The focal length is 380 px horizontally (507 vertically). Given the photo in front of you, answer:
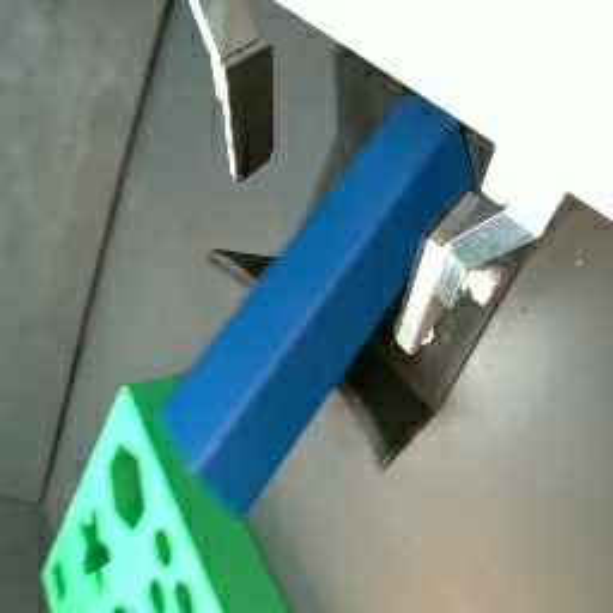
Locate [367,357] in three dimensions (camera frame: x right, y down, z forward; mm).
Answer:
(38, 20, 208)

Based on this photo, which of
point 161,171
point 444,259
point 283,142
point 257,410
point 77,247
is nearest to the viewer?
point 444,259

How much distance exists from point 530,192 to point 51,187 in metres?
0.410

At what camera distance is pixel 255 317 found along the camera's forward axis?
5.76 inches

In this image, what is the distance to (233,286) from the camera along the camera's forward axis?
296 mm

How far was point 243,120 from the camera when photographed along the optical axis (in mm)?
151

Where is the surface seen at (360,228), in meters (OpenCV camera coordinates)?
(0.024, -0.024, 0.150)

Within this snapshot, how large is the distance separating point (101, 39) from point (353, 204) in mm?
298

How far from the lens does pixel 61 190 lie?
36.6cm

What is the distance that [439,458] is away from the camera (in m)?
0.210

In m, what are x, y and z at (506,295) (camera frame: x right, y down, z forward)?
(0.105, -0.005, 0.189)

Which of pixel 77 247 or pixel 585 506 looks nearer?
pixel 585 506

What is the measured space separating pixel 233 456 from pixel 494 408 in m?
0.138

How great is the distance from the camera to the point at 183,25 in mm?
323

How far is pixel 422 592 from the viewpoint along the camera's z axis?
216 millimetres

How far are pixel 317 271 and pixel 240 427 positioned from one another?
5.3cm

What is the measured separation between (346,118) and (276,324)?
0.125m

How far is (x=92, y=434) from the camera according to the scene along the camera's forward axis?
0.423m

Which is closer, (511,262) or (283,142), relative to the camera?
(511,262)

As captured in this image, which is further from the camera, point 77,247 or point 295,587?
point 77,247

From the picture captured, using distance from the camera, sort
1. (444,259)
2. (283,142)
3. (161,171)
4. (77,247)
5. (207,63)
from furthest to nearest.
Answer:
1. (77,247)
2. (161,171)
3. (207,63)
4. (283,142)
5. (444,259)

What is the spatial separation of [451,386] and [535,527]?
0.209 ft

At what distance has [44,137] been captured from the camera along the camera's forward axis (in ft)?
1.138
